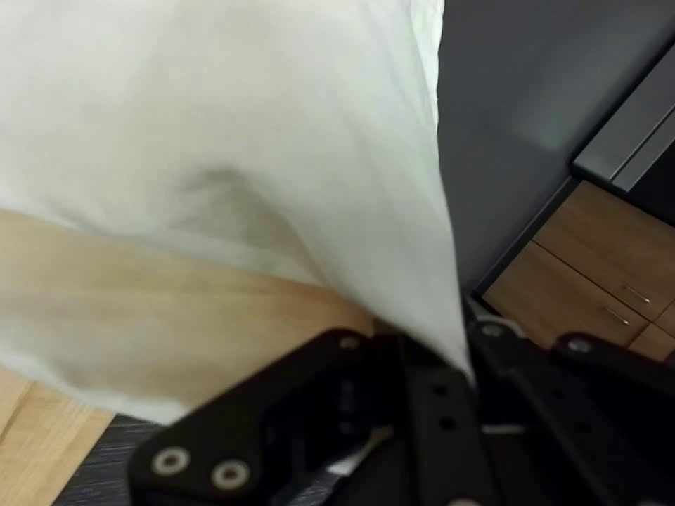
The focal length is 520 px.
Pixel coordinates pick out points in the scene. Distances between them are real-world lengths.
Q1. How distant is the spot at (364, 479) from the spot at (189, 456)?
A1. The distance is about 29 millimetres.

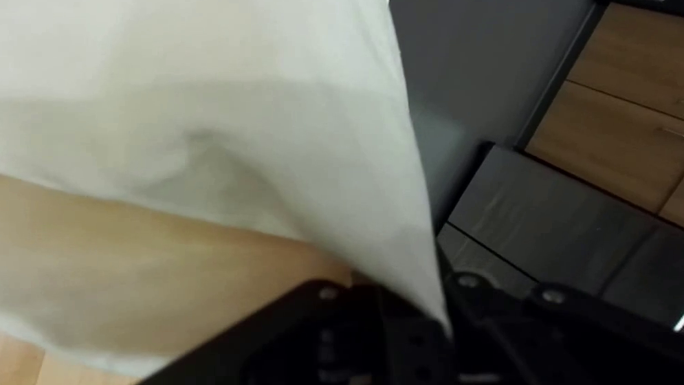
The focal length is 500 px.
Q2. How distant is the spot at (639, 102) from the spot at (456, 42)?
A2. The distance is about 759 millimetres.

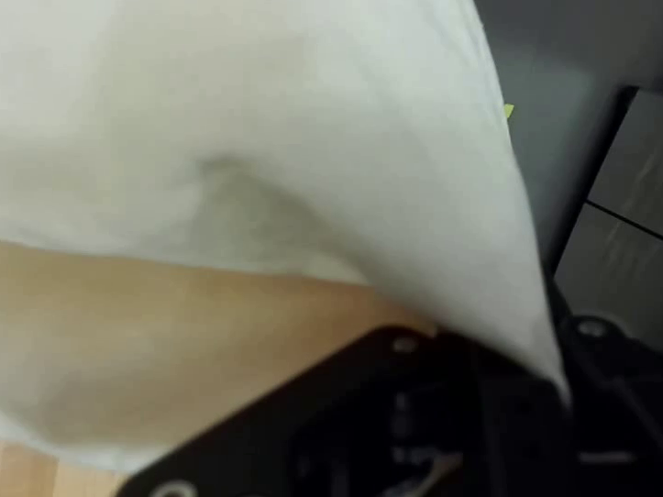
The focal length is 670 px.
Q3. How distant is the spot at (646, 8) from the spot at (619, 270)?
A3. The distance is about 764 millimetres.

